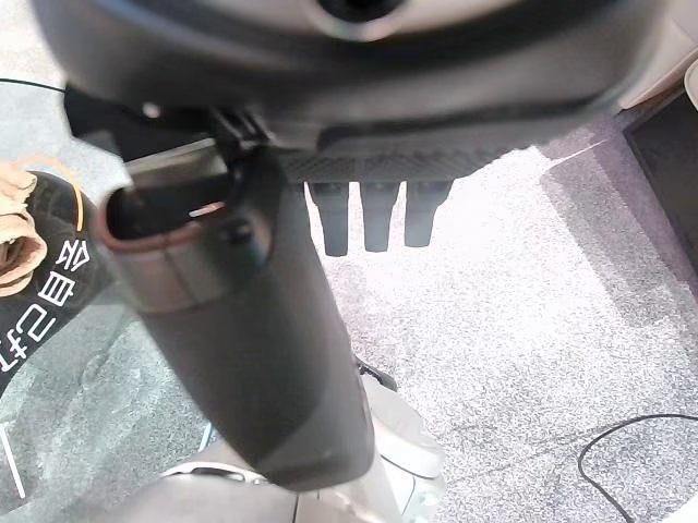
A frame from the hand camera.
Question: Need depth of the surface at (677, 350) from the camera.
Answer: 514 millimeters

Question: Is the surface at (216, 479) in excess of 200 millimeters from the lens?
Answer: No

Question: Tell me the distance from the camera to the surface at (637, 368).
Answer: 511 millimeters

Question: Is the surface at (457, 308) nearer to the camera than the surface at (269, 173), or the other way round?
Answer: The surface at (269, 173)

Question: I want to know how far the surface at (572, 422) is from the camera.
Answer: 498 millimeters

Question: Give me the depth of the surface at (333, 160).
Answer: 66 millimeters

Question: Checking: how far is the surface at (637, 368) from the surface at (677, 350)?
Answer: 75 millimeters

